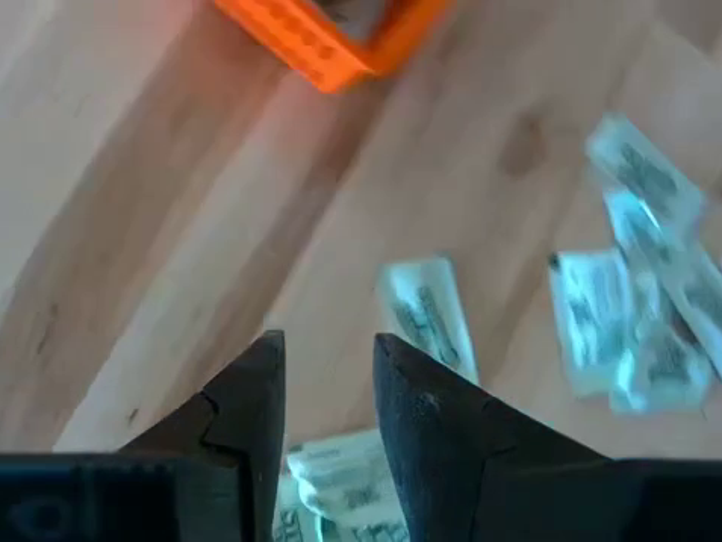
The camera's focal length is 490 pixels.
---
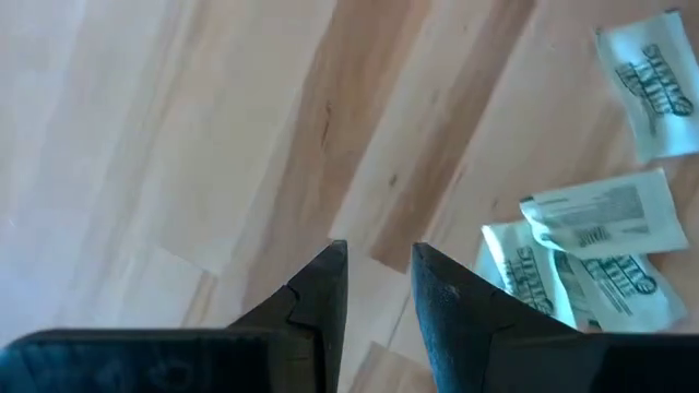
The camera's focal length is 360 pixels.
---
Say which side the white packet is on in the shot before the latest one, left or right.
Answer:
right
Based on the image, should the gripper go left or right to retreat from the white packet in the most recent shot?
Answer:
left
